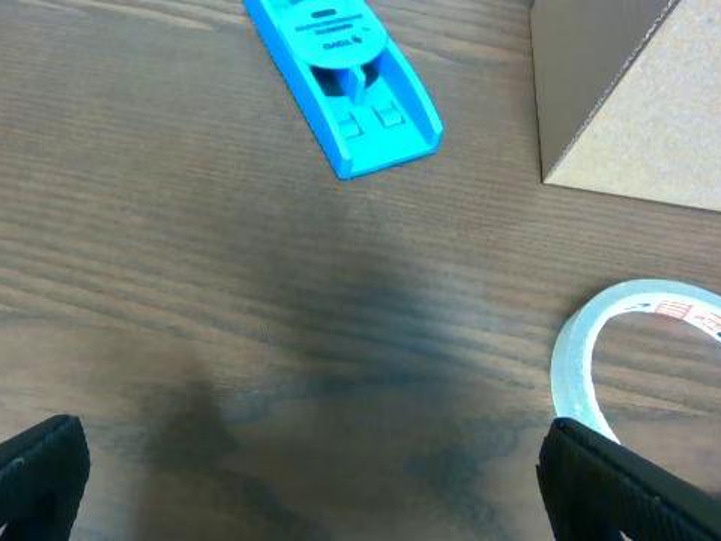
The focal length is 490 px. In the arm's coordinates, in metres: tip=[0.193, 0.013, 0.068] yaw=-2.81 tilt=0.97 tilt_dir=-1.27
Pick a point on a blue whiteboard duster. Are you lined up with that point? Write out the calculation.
Blue whiteboard duster: pixel (358, 90)
Where the gripper would land if lowered straight down: (295, 485)
Gap right in the image ≈ 0.024 m
Gap up in the image ≈ 0.172 m
Image right, in the arm's axes = (cos(yaw), sin(yaw)) = (cos(-2.81), sin(-2.81)) = (-0.946, -0.326)
Image up, in the arm's axes = (-sin(yaw), cos(yaw)) = (0.326, -0.946)
Move = gap right × image right + gap up × image up = 0.024 × (-0.946, -0.326) + 0.172 × (0.326, -0.946) = (0.033, -0.171) m
New position = tip + move = (0.193, 0.013) + (0.033, -0.171) = (0.226, -0.158) m
Length of the move = √(0.033² + (-0.171)²) = 0.174 m
Lined up (within 0.02 m)? 0.174 ≥ 0.02, so no
